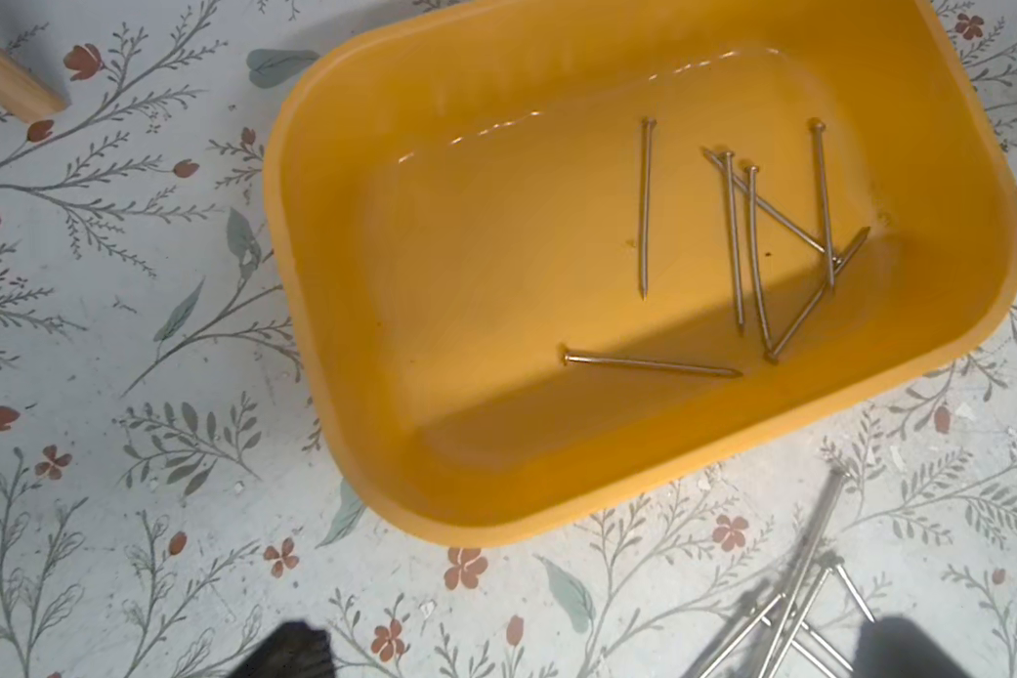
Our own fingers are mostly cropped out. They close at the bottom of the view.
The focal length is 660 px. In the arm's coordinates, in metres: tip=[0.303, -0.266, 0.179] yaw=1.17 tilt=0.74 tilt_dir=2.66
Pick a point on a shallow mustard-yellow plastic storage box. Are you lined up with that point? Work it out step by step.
Shallow mustard-yellow plastic storage box: at (452, 148)
Where the gripper would land if lowered vertically: (552, 540)
Gap right in the image ≈ -0.044 m
Gap up in the image ≈ 0.148 m
Image right, in the arm's axes = (cos(yaw), sin(yaw)) = (cos(1.17), sin(1.17)) = (0.390, 0.921)
Image up, in the arm's axes = (-sin(yaw), cos(yaw)) = (-0.921, 0.390)
Move = gap right · image right + gap up · image up = -0.044 · (0.390, 0.921) + 0.148 · (-0.921, 0.390) = (-0.153, 0.017) m
Target = tip + move = (0.303, -0.266) + (-0.153, 0.017) = (0.150, -0.249) m
Length of the move = √((-0.153)² + 0.017²) = 0.154 m
Lined up (within 0.02 m)? 0.154 ≥ 0.02, so no
